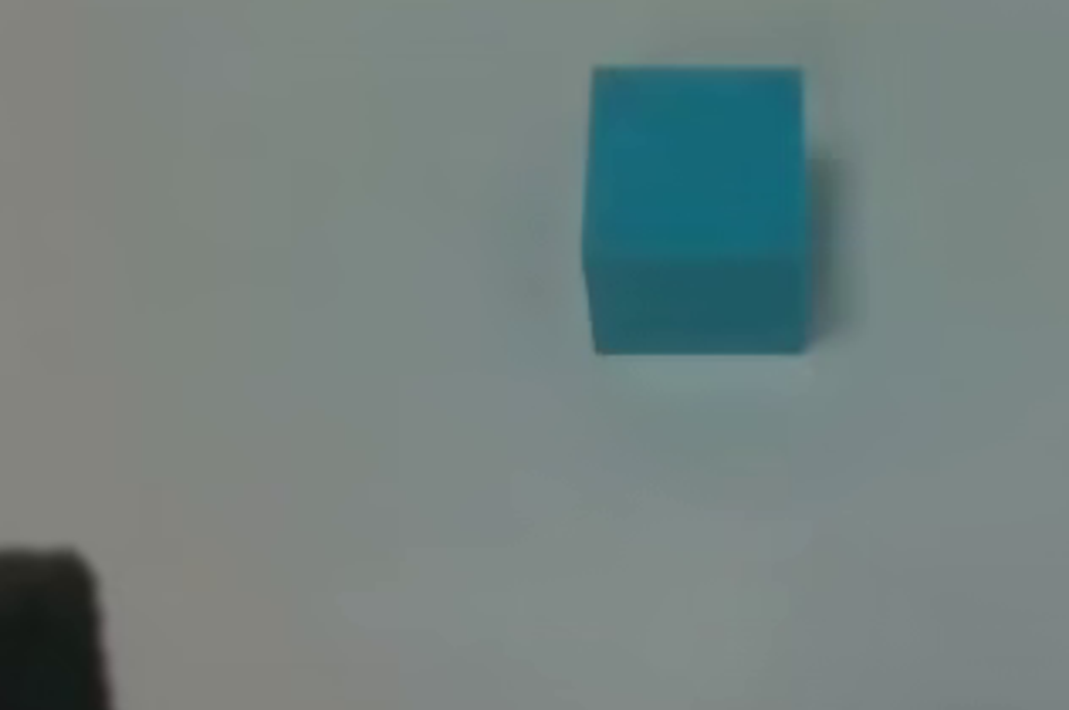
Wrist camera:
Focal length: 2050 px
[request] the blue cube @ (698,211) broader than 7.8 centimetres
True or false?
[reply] False
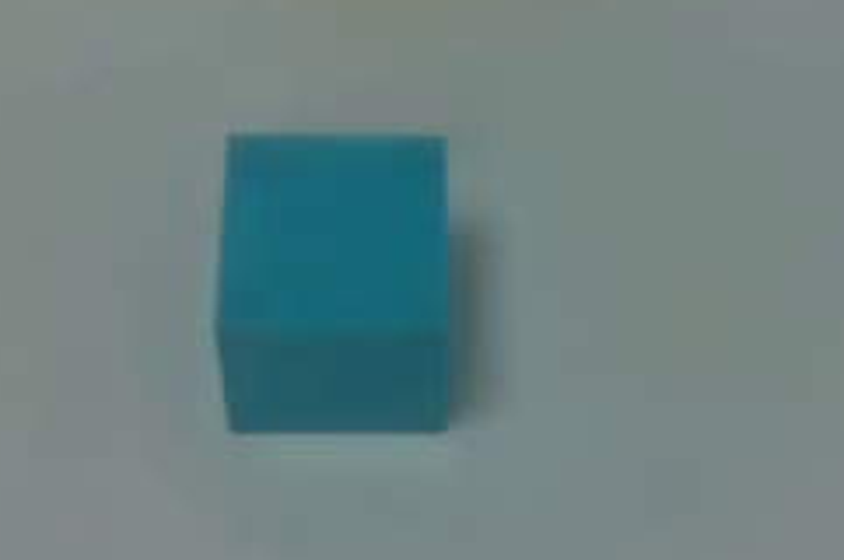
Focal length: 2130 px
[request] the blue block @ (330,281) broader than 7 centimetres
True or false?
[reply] False
